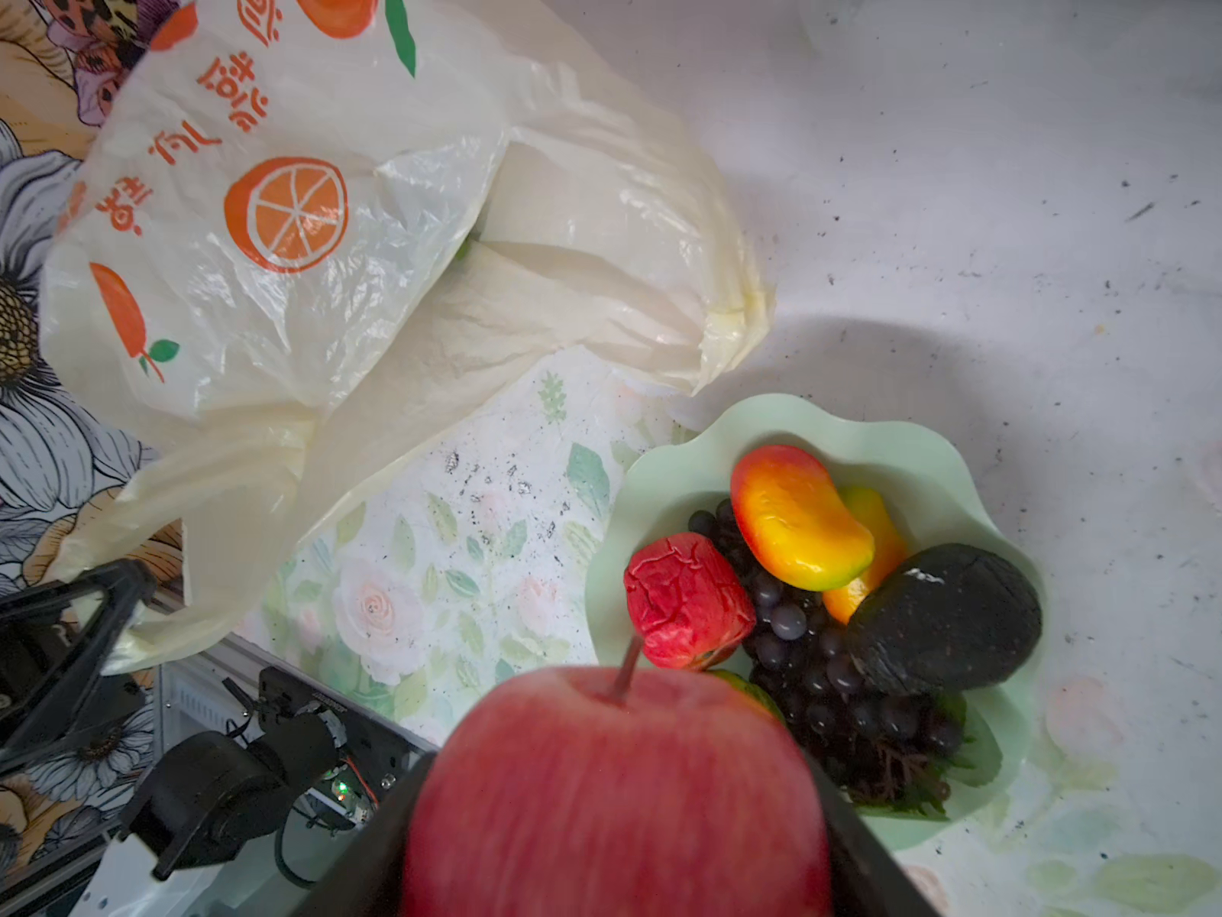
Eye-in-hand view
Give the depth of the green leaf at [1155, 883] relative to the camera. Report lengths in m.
0.269 m
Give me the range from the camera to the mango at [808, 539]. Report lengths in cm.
23.8 cm
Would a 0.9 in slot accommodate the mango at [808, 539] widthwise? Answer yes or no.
No
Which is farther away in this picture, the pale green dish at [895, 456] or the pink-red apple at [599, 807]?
The pale green dish
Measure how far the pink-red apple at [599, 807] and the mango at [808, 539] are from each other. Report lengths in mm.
200 mm
